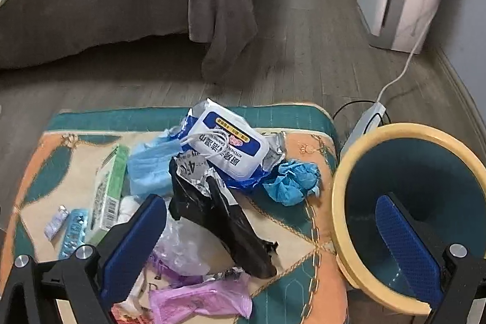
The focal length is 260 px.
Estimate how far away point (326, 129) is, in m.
0.378
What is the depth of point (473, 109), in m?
0.637
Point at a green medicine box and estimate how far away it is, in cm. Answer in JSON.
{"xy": [110, 192], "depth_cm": 24.7}
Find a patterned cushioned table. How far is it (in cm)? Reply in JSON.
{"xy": [300, 313], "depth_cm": 20.9}
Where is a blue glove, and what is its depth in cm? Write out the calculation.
Pixel: (291, 181)
Opposite edges: (283, 162), (300, 203)
Apparent span = sqrt((300 - 283)^2 + (203 - 162)^2) = 44 px
Physical span: about 5.0 cm
Distance = focal length * physical span / apparent span = 260 * 5.0 / 44 = 29.5 cm
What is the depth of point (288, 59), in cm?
87.2
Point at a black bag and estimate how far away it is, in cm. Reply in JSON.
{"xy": [228, 220], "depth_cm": 18.8}
